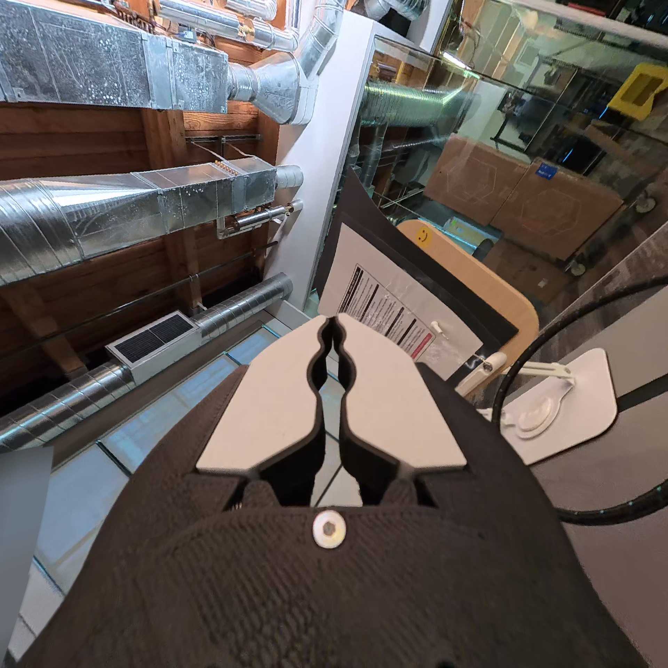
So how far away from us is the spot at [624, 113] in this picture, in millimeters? Somewhere near 4161 mm.
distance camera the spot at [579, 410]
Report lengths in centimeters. 36.2 cm, roughly.
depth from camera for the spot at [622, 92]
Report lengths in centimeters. It's about 393.3 cm away.
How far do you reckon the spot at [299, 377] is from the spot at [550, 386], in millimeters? Around 510 mm, point to point.
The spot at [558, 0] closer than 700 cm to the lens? Yes
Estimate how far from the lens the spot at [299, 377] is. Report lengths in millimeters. Close to 90 mm.
